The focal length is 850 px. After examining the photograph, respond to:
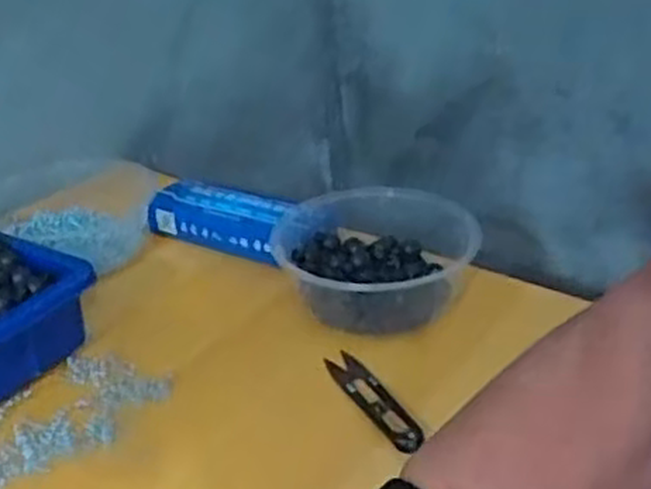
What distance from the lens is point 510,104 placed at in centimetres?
96.4

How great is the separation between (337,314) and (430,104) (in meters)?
0.605

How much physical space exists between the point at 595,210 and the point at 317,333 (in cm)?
53.6

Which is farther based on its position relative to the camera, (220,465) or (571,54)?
(571,54)

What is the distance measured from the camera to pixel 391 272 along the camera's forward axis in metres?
0.623

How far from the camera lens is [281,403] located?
53.0 cm

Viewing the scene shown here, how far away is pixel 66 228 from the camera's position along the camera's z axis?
692 mm

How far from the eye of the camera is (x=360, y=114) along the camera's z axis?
113.7 cm

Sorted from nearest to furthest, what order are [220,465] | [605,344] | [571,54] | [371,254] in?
[605,344]
[220,465]
[371,254]
[571,54]

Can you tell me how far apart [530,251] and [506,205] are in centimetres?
6.8

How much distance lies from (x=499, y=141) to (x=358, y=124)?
24.0cm

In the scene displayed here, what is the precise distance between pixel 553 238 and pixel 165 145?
1.542ft

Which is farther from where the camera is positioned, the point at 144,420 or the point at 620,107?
the point at 620,107

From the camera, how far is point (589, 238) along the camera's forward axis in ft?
3.336

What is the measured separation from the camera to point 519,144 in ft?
3.180

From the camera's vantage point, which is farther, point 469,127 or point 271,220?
point 469,127

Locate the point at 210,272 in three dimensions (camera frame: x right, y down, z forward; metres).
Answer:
(-0.092, 0.022, 0.681)

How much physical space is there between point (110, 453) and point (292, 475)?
0.108 metres

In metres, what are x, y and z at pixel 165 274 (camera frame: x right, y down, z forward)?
(-0.126, 0.023, 0.674)

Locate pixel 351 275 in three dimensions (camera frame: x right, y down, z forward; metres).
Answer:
(0.019, 0.022, 0.616)

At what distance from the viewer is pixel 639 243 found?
1009 millimetres

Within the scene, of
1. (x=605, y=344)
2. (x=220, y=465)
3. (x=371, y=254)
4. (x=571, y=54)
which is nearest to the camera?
(x=605, y=344)

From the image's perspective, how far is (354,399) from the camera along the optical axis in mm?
528
